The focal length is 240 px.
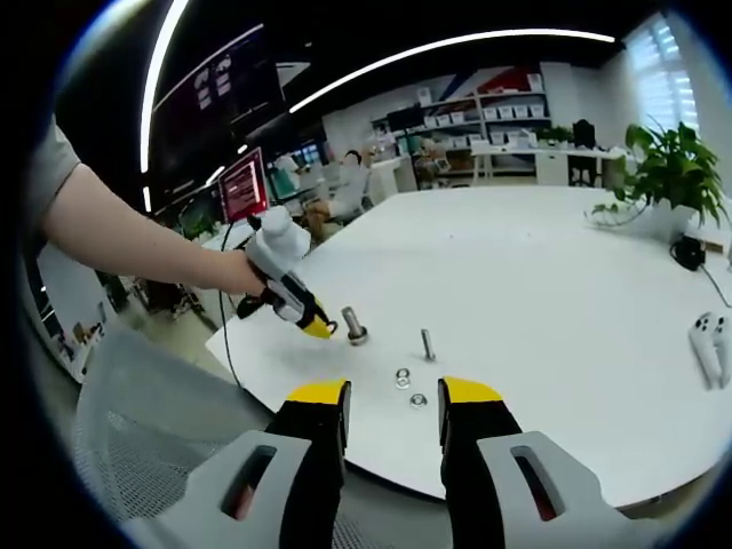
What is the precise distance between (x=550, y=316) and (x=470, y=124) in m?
5.263

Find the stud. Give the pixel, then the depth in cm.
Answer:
(353, 325), 38.5 cm

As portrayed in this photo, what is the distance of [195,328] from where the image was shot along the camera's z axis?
89.19 inches

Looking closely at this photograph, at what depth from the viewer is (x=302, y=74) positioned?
3371mm

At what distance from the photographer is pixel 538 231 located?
0.563m

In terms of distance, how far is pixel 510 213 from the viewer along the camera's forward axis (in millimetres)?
713

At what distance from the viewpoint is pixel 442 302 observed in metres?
0.436

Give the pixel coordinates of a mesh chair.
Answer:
(149, 446)

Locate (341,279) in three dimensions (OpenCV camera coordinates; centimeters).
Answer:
(-10.8, 1.3, 61.4)

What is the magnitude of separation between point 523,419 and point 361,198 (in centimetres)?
280.1

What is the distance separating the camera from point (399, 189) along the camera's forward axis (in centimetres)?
393.6

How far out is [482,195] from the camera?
3.141 ft

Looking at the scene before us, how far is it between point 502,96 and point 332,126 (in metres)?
4.070

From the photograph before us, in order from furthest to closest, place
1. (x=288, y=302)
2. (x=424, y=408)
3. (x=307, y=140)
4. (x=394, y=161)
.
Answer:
1. (x=307, y=140)
2. (x=394, y=161)
3. (x=288, y=302)
4. (x=424, y=408)

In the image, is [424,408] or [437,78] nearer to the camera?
[424,408]

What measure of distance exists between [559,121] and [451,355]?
526.3cm

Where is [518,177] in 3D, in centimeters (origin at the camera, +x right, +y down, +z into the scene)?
(253.1, -181.1, 377.3)

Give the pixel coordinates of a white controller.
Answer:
[711, 344]

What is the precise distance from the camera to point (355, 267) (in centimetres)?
65.9

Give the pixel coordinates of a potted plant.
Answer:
(669, 172)

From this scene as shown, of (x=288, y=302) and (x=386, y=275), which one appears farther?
(x=386, y=275)
